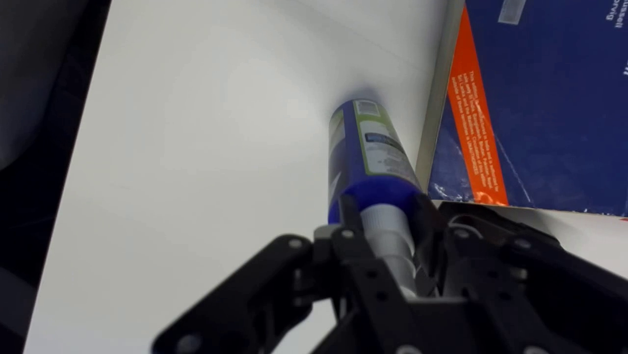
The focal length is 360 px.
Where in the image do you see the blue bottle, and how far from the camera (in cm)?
(363, 148), 21 cm

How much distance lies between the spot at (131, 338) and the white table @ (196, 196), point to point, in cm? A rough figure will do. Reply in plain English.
The Euclidean distance from the spot at (131, 338) to the white table @ (196, 196) measures 25 cm.

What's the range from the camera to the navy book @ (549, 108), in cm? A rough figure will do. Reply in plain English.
The navy book @ (549, 108) appears at a camera distance of 27 cm.

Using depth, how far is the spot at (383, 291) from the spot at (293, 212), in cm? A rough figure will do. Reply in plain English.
In the real scene, the spot at (383, 291) and the spot at (293, 212) are separated by 29 cm, point to point.

